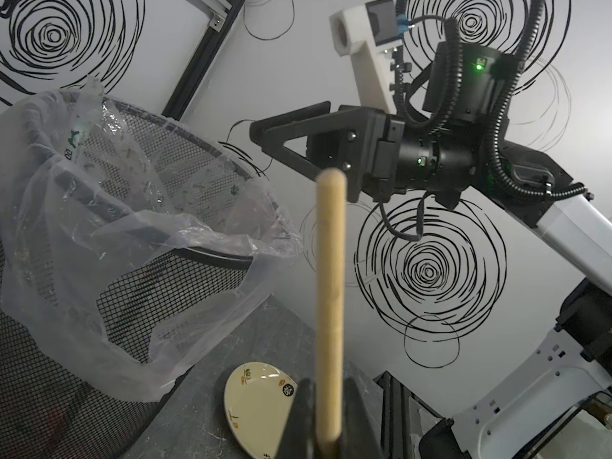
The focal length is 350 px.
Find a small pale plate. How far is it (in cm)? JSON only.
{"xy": [260, 389], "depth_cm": 53.0}
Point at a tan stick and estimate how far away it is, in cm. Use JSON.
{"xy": [330, 179], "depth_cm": 5.9}
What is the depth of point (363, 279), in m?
0.788
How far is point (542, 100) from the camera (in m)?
0.691
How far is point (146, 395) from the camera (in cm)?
26.0
